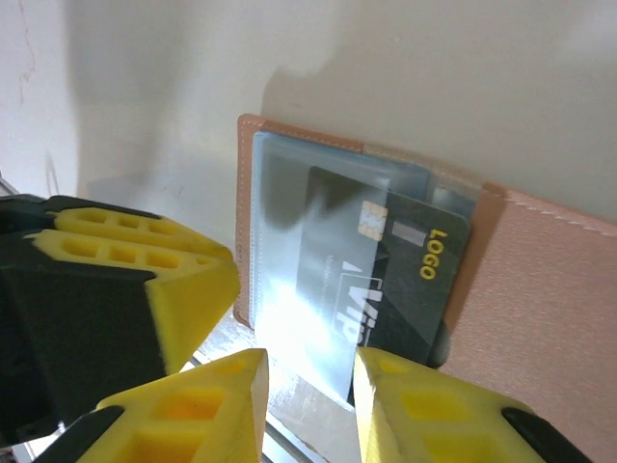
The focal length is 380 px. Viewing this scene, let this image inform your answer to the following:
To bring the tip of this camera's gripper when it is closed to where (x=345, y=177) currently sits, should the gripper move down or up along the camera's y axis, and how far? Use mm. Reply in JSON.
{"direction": "up", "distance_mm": 51}

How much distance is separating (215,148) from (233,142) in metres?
0.014

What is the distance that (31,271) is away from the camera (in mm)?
95

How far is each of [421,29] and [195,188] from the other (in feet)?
0.446

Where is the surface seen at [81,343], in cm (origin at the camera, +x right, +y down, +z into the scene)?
(-6.4, 3.2, 10.6)

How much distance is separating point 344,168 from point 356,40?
41 mm

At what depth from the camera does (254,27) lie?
0.145 metres

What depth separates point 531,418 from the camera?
6.0 centimetres

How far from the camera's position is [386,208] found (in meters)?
0.114

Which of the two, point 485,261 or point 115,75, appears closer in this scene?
point 485,261

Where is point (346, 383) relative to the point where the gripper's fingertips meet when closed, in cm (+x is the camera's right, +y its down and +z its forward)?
(1.4, 2.5, 5.1)

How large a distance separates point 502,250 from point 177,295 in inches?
3.71

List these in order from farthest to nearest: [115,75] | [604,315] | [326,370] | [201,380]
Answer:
[115,75]
[326,370]
[604,315]
[201,380]

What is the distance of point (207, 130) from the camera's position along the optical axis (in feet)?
0.592

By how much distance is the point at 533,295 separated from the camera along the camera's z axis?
0.102m

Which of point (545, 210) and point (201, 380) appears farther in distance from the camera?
point (545, 210)

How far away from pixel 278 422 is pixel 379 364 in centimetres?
15.4

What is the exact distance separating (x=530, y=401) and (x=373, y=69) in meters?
0.108

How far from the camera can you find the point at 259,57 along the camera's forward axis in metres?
0.147

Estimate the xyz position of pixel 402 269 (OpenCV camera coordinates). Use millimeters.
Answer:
(30, 12, 117)

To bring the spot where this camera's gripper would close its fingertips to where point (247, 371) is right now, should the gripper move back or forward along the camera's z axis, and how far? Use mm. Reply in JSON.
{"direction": "back", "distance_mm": 17}

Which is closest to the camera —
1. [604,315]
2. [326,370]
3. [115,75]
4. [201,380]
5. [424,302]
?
[201,380]

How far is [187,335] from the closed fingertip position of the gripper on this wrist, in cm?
4.7

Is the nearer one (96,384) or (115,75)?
(96,384)

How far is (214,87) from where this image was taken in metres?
0.169

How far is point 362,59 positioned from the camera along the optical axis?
119 millimetres

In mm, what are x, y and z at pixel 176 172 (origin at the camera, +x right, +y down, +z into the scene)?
(-71, -33, 208)
